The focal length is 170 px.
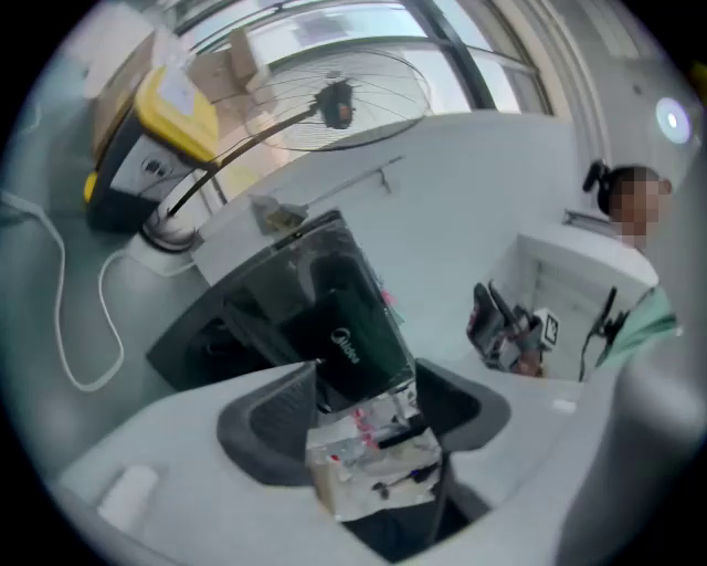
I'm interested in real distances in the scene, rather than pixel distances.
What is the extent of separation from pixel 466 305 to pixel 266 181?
1.884 meters

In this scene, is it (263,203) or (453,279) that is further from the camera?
(453,279)

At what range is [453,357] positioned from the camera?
1807 millimetres

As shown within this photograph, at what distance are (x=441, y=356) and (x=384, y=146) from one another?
208.3cm

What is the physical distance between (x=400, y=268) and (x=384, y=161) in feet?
2.298

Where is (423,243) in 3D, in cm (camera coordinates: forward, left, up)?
(111.7, -45.0, 24.8)

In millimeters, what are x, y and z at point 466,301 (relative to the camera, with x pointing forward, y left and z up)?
(1429, -1025, -215)

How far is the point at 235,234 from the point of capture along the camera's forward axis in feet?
2.749

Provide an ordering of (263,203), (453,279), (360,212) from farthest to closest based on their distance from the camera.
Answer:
(453,279) → (360,212) → (263,203)

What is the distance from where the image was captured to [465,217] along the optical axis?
3.535 feet

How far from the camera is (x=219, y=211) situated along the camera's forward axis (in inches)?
29.65

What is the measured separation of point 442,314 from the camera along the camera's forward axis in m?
1.439

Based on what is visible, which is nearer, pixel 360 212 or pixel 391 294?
pixel 360 212

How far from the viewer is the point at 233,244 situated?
33.81 inches

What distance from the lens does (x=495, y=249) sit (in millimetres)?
1241

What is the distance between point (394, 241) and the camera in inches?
42.52

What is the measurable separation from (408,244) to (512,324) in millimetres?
932
